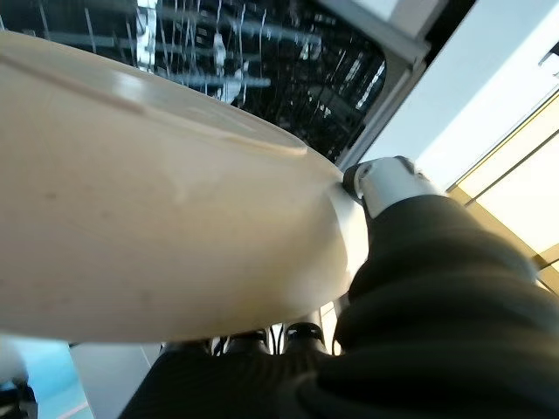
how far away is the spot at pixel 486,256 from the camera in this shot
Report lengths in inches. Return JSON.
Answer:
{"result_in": 1.9}
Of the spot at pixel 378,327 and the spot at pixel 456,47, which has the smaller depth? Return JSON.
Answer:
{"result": "spot at pixel 378,327"}
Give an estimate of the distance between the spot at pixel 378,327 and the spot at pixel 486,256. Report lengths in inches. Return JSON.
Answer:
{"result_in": 0.9}
